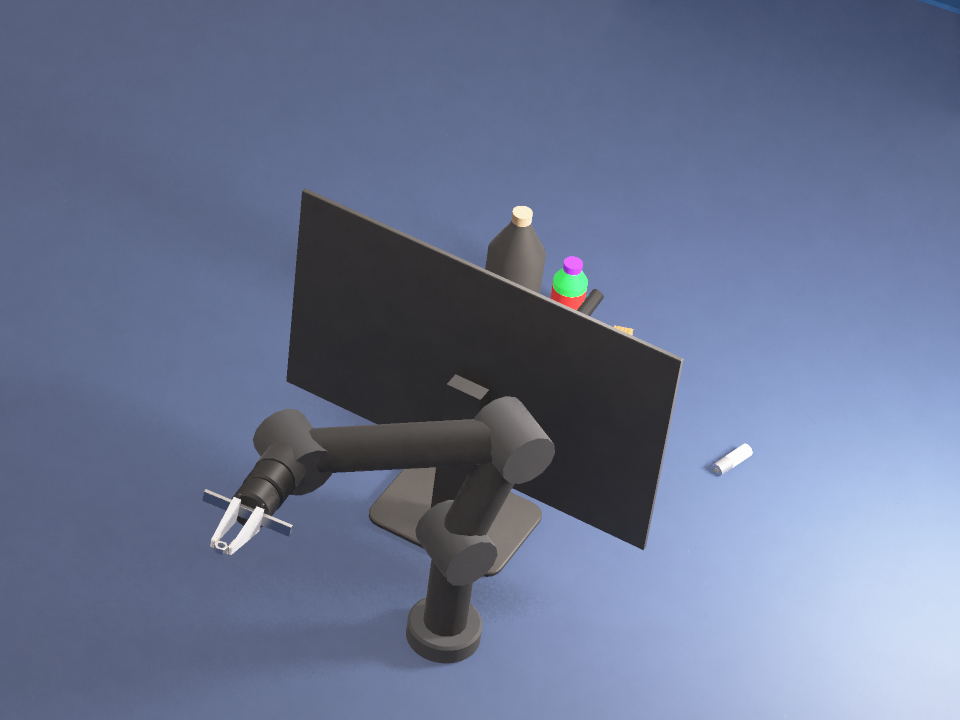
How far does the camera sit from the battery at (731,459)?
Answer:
~4.78 m
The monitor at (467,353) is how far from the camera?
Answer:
~4.44 m
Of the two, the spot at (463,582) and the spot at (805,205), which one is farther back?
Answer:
the spot at (805,205)
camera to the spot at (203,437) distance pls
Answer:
~4.73 m
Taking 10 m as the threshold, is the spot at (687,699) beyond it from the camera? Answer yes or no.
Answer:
no
